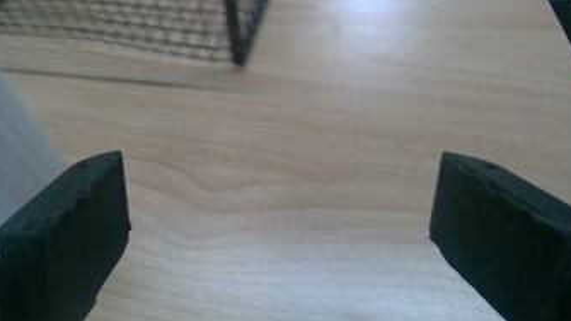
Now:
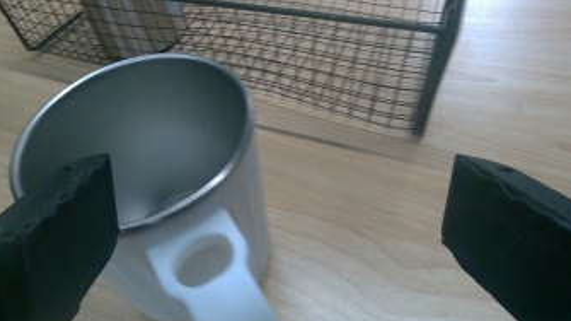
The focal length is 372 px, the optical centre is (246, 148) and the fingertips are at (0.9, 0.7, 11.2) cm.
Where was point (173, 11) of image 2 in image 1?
out of view
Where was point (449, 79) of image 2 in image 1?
[274, 10]
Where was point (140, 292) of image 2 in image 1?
out of view
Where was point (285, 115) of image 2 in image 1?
[111, 62]
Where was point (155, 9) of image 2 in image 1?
out of view
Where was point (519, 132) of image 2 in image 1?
[334, 51]
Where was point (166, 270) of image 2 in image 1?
out of view
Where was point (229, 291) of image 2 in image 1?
out of view
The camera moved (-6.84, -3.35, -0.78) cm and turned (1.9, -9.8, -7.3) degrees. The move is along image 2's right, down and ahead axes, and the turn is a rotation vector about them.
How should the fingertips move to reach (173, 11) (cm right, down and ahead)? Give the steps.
Match in image 1: out of view, so can't triangulate
Depth: about 33.1 cm
Right of the camera = (x - centre x) * depth / focal length = (173 - 246) * 33.1 / 372 = -6.5 cm
Down from the camera = (y - centre y) * depth / focal length = (11 - 148) * 33.1 / 372 = -12.2 cm
Offset = (right, down, depth) - fingertips = (-6.5, -12.2, 33.1) - (0.9, 0.7, 11.2) = (-7.4, -12.9, 21.9) cm
Would closing now pinch that exact spot? no
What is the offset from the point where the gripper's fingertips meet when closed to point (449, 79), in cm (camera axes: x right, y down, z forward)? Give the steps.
Match in image 1: (274, 10)
Lens distortion: small
With the camera's turn undone = (274, 10) rotated by (-1.9, 9.8, 7.3) degrees = (356, 29)
Parallax in x = 356 - 449 = -93 px
Pixels from centre = 356 - 246 = 110 px
Depth = (focal length * move right - pixels from centre * move ahead) / parallax = (372 * (-6.84) - 110 * (-0.78)) / (-93) = (-2544.48 - (-85.8)) / (-93) = -2458.68 / (-93) = 26.4 cm
Right of the camera = (x - centre x) * depth / focal length = (449 - 246) * 26.4 / 372 = 14.4 cm
Down from the camera = (y - centre y) * depth / focal length = (79 - 148) * 26.4 / 372 = -4.9 cm
Offset = (right, down, depth) - fingertips = (14.4, -4.9, 26.4) - (0.9, 0.7, 11.2) = (13.5, -5.6, 15.2) cm
Would closing now pinch that exact spot? no
